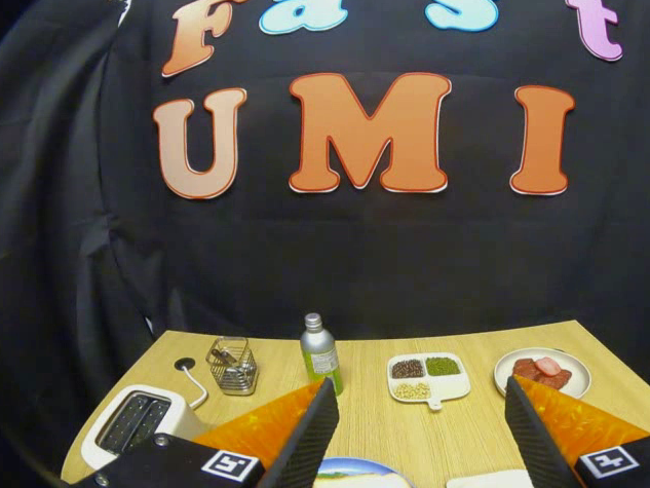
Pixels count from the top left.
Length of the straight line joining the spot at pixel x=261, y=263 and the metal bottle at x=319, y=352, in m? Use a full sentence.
The segment joining the spot at pixel x=261, y=263 and the metal bottle at x=319, y=352 has a length of 0.388 m.
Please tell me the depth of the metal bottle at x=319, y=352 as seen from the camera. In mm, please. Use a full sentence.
The metal bottle at x=319, y=352 lies at roughly 547 mm from the camera.
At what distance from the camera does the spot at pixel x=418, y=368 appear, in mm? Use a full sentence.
The z-distance from the camera to the spot at pixel x=418, y=368 is 628 mm.
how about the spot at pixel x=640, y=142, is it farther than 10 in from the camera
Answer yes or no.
yes
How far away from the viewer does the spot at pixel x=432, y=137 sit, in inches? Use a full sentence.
The range from the camera to the spot at pixel x=432, y=137 is 26.7 in.
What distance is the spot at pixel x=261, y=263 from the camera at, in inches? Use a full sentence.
From the viewpoint of this photo, the spot at pixel x=261, y=263 is 34.2 in away.
